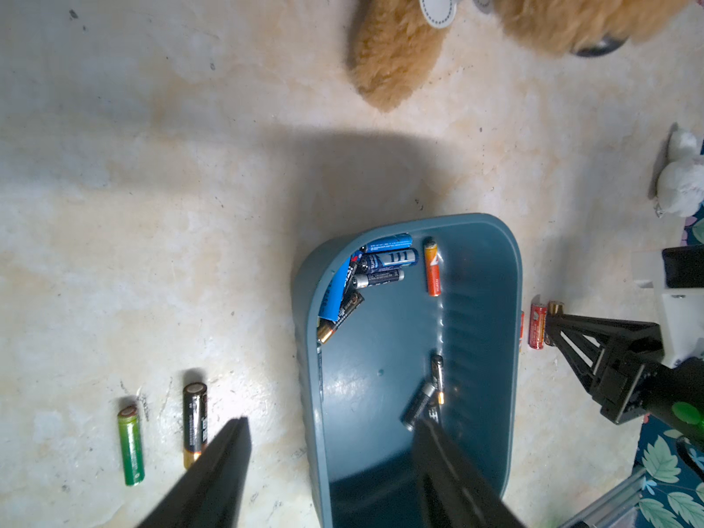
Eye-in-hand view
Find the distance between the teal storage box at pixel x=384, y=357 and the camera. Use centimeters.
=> 24.8 centimeters.
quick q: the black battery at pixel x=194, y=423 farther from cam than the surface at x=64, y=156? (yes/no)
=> Yes.
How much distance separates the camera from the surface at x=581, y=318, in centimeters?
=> 30.4 centimeters.
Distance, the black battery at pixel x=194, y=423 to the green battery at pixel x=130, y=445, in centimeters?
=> 3.5 centimeters.
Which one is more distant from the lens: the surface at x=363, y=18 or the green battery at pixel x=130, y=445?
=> The surface at x=363, y=18.
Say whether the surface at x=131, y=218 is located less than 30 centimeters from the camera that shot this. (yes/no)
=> Yes.
